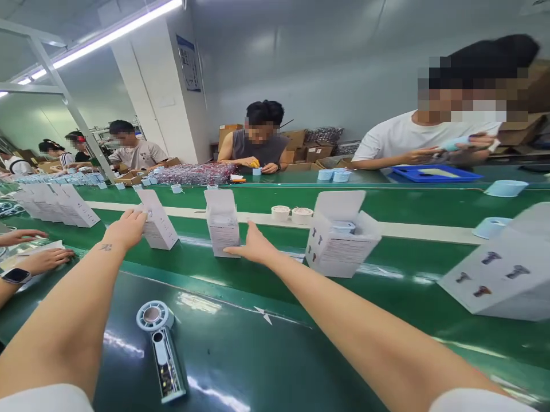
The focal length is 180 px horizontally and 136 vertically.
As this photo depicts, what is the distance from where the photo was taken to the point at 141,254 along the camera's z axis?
46.2cm

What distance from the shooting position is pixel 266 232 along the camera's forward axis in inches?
30.62

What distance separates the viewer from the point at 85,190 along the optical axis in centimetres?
109.5

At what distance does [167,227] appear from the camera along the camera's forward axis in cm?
46.9

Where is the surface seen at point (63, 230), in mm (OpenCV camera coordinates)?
(-1001, 170, 567)

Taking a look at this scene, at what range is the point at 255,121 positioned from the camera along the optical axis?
0.99 m

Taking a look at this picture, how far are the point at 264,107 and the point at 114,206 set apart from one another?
1.01 meters

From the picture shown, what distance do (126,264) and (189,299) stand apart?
0.798 ft

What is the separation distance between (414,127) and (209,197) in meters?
1.18

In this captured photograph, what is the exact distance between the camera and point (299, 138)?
3.18 m

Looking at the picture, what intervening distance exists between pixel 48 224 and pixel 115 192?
583 millimetres

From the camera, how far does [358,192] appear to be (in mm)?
431

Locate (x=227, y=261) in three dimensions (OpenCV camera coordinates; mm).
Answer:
(-126, 212, 513)

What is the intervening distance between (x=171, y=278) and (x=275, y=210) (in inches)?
17.04

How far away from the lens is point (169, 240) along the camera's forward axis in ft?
1.60

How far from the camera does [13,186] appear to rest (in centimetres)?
122.5

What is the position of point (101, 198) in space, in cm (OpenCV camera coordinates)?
(-141.0, -8.6, 112.3)
